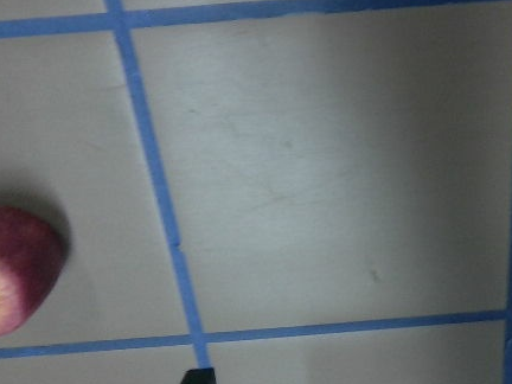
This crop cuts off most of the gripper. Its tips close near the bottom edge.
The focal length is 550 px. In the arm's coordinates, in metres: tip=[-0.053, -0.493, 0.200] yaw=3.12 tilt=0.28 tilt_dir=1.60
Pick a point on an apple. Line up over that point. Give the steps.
Apple: at (8, 250)
Where the gripper would land: (352, 145)
Gap right in the picture: about -0.223 m
Gap up in the picture: about -0.057 m
Picture right, in the arm's axes = (cos(yaw), sin(yaw)) = (cos(3.12), sin(3.12)) = (-1.000, 0.022)
Picture up, in the arm's axes = (-sin(yaw), cos(yaw)) = (-0.022, -1.000)
Move = gap right * picture right + gap up * picture up = -0.223 * (-1.000, 0.022) + (-0.057) * (-0.022, -1.000) = (0.224, 0.052) m
Goal = tip + move = (-0.053, -0.493) + (0.224, 0.052) = (0.171, -0.441) m
Length of the move = sqrt(0.224^2 + 0.052^2) = 0.230 m
Lined up to begin with (within 0.02 m)? 0.230 >= 0.02, so no
